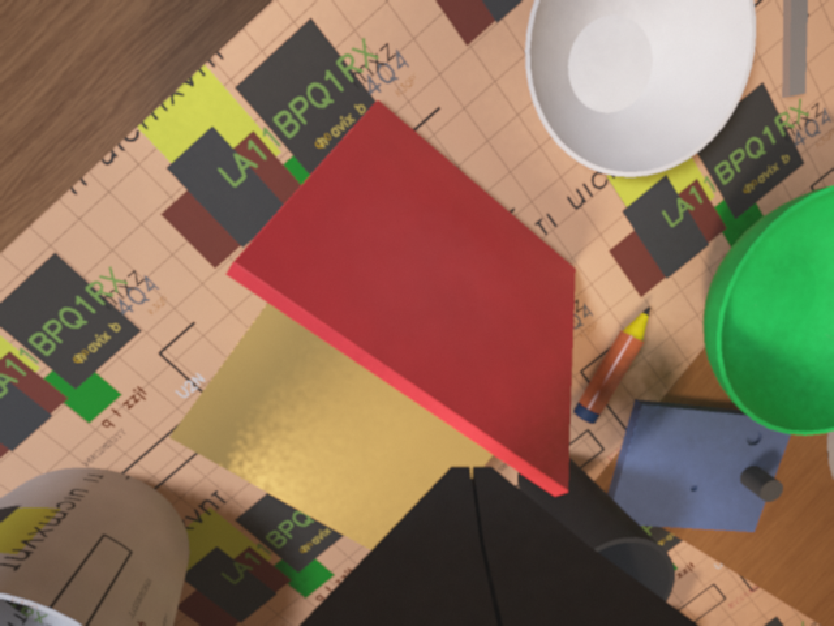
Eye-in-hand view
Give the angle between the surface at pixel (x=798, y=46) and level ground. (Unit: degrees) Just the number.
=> 0
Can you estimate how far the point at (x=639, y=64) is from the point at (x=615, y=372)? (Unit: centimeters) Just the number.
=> 20
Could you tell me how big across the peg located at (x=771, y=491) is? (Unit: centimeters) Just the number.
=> 2
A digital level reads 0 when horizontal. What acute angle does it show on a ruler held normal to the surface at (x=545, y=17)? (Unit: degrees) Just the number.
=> 44
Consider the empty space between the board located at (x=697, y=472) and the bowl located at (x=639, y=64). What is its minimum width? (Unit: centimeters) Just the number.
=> 17
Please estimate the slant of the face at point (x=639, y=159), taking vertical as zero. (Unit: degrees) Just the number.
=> 44
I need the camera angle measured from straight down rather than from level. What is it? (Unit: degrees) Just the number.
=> 16
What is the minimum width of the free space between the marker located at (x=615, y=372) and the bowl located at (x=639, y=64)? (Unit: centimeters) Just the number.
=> 10
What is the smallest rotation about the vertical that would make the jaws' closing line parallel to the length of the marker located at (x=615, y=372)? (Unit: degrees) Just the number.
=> 63
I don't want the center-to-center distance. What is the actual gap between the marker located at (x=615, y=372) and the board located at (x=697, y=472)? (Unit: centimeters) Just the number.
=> 3
